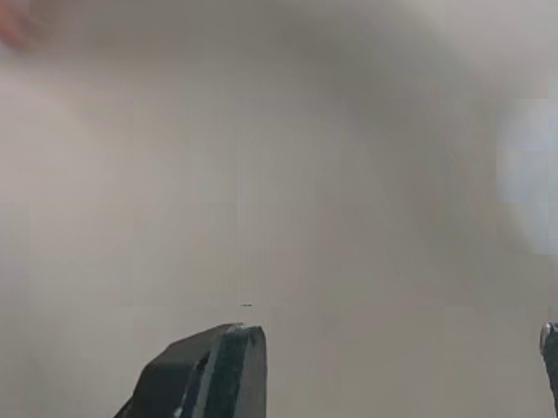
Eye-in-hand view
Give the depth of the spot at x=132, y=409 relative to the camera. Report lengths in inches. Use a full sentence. The camera sees the spot at x=132, y=409 at a depth of 2.7 in.
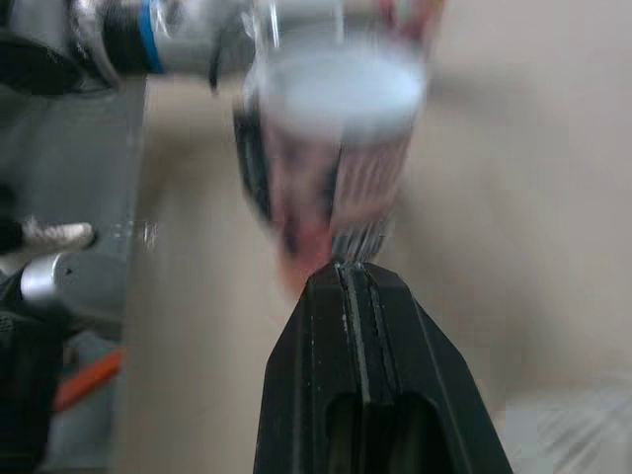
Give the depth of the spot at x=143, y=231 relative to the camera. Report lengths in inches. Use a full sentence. The camera sees the spot at x=143, y=231 at a depth of 10.3 in.
